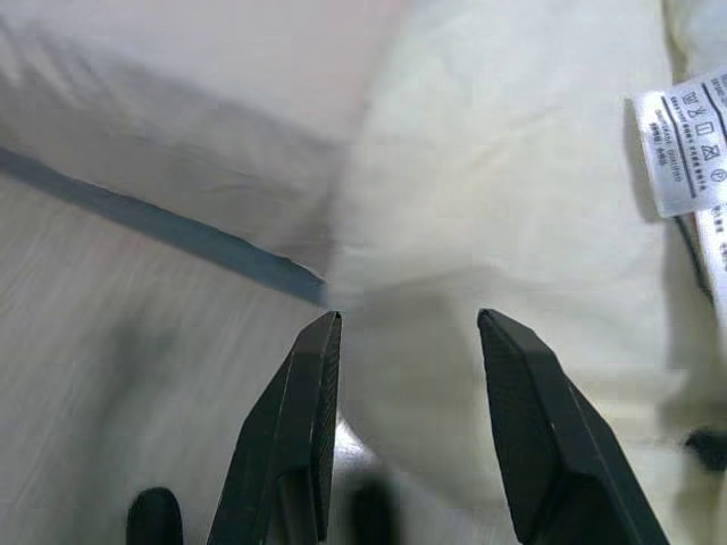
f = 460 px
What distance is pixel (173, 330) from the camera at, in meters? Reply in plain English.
In camera coordinates, pixel (173, 330) has a depth of 0.653 meters.
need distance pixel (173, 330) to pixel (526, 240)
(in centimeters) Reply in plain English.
The distance from pixel (173, 330) to pixel (526, 240) is 60.9 centimeters.
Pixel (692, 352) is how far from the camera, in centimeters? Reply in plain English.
Pixel (692, 352) lies at roughly 13.6 centimeters from the camera.
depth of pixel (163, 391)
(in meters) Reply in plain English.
From the viewpoint of this photo, pixel (163, 391) is 0.624 meters away.
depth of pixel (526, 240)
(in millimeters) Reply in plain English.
The z-distance from the camera to pixel (526, 240) is 147 millimeters.
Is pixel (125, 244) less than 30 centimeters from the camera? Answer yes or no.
no
